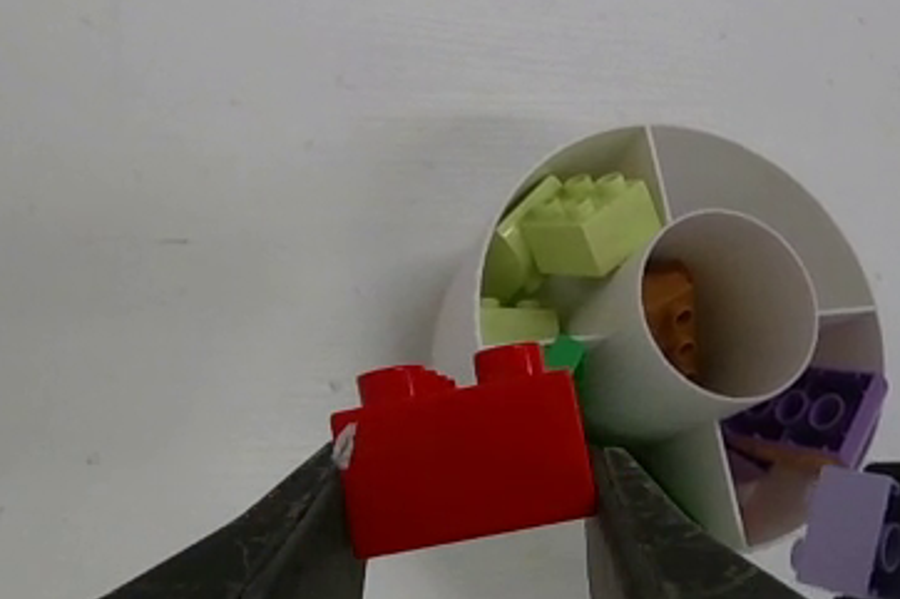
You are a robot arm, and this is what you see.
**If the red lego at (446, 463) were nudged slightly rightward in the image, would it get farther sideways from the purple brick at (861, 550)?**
no

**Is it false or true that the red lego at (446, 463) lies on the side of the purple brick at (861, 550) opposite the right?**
true

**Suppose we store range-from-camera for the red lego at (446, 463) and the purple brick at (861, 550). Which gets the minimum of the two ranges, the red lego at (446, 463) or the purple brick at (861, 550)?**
the red lego

